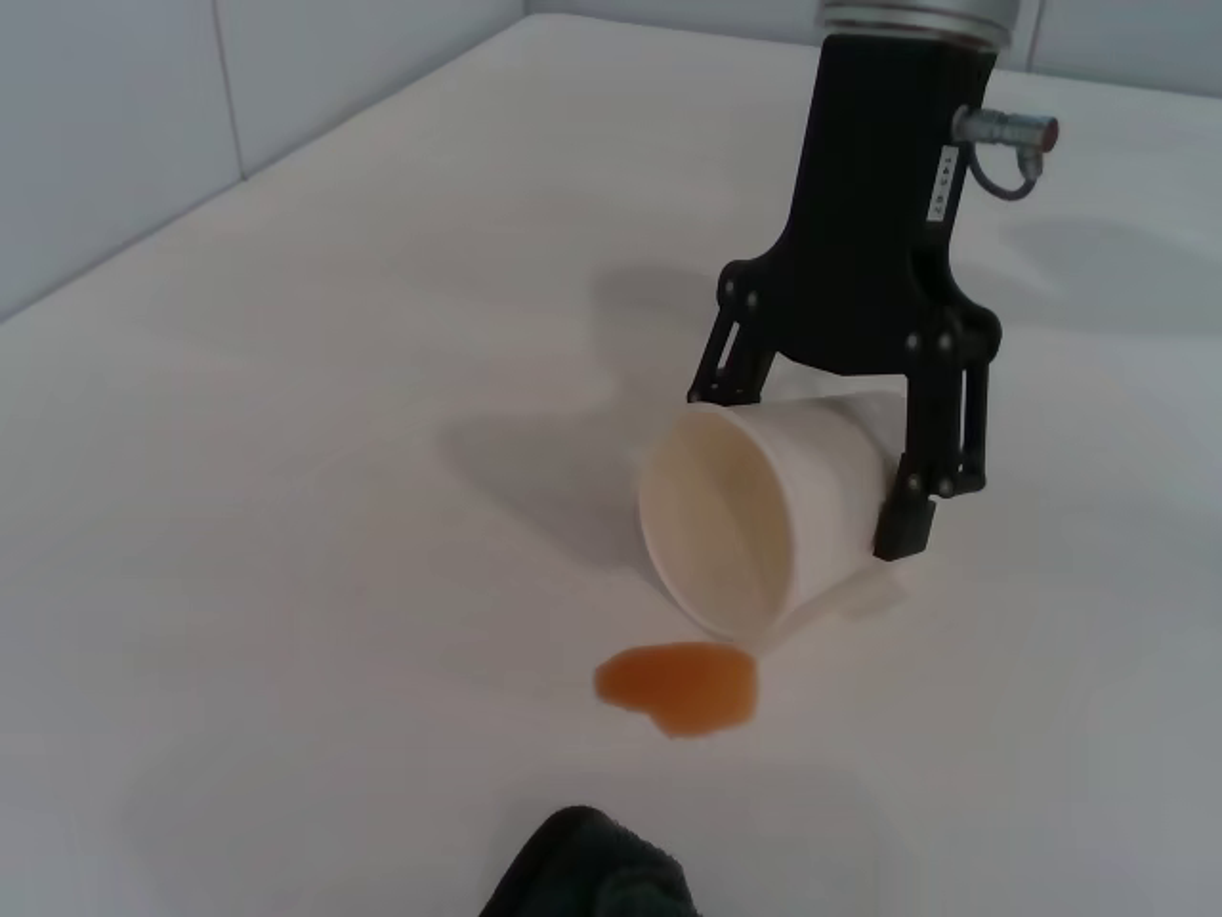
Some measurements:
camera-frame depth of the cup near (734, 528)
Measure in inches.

14.1 in

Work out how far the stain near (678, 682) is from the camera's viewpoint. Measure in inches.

13.7 in

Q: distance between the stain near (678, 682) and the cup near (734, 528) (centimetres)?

5.0 cm

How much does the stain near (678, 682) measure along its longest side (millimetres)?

48 mm

